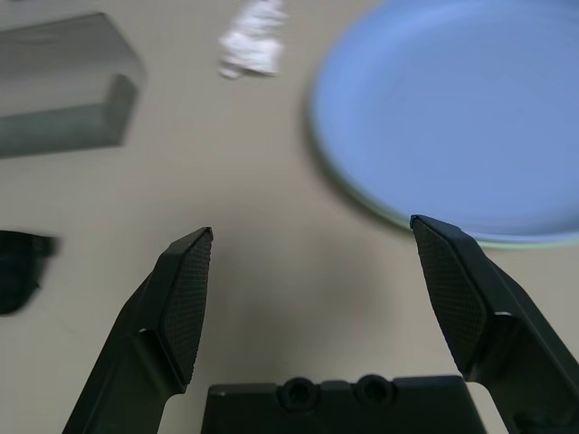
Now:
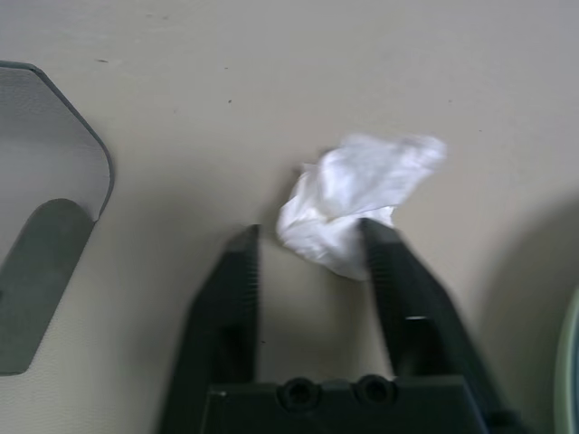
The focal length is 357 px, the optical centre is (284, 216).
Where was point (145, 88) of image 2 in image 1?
[152, 28]
